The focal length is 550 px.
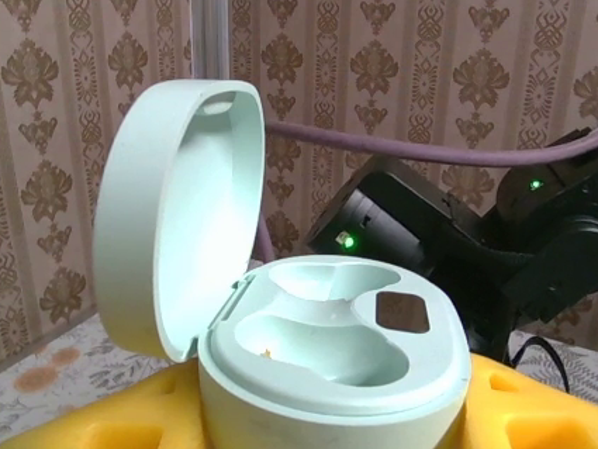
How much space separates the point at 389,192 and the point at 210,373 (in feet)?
0.718

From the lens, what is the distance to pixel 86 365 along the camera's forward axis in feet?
1.998

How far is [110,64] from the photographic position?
2.233 ft

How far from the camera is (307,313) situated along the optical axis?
9.0 cm

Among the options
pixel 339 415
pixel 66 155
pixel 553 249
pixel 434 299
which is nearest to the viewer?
pixel 339 415

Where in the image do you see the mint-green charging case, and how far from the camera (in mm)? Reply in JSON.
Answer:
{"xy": [331, 413], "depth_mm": 69}

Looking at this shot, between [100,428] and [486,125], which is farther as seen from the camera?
[486,125]

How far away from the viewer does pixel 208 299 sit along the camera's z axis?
10.1 cm

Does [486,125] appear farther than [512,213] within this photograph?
Yes

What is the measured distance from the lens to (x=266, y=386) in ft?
0.236

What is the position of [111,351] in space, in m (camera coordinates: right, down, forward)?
(-0.209, 0.141, 0.632)

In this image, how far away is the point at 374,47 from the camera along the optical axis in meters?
0.704

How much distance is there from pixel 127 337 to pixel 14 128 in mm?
592

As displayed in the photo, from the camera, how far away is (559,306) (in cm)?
26.7

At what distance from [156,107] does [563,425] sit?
72 mm

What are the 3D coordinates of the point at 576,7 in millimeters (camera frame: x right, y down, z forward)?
(308, -240, 578)

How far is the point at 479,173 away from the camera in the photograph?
0.693 metres

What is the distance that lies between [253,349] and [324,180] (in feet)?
2.405
